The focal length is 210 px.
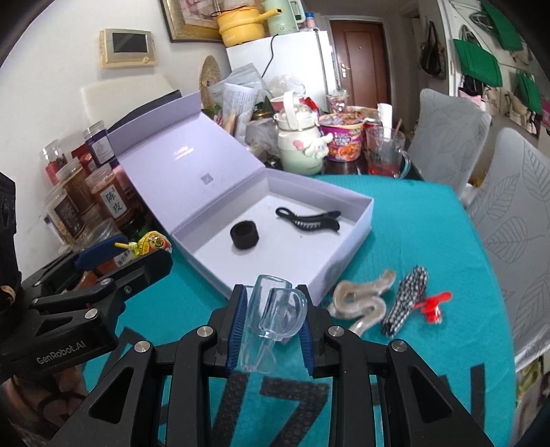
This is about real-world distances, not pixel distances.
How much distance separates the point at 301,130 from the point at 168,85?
552mm

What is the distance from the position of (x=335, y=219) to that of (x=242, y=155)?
219mm

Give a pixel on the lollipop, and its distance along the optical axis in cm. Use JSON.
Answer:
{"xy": [151, 244], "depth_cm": 12.2}

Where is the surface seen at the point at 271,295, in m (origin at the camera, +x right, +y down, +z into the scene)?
(0.000, 0.030, 0.101)

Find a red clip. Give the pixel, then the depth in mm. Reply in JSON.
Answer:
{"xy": [435, 306], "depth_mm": 170}

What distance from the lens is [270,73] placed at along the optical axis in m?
0.802

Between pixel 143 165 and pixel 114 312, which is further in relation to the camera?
pixel 143 165

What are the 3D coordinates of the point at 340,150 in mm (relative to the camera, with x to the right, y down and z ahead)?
(177, -213, 485)

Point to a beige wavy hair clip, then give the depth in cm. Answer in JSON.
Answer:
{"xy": [364, 303], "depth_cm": 19.4}

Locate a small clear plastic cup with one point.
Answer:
(275, 315)

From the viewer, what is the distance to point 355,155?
501 millimetres

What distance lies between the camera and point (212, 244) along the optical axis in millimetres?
352

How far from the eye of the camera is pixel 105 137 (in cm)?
31.2

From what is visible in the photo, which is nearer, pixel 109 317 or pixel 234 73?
pixel 109 317

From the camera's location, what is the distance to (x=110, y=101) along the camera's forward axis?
37.4 centimetres

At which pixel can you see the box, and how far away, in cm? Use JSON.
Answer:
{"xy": [338, 255], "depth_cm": 23.2}

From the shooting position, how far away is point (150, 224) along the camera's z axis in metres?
0.400

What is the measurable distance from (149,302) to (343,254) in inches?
11.71

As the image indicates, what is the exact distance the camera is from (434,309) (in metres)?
0.171

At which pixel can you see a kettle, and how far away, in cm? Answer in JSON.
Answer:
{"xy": [302, 144], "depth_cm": 40.1}

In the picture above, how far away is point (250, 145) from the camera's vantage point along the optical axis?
0.483 meters

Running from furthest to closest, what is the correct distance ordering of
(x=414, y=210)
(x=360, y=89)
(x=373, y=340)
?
(x=360, y=89) → (x=414, y=210) → (x=373, y=340)

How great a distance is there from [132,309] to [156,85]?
0.686 m
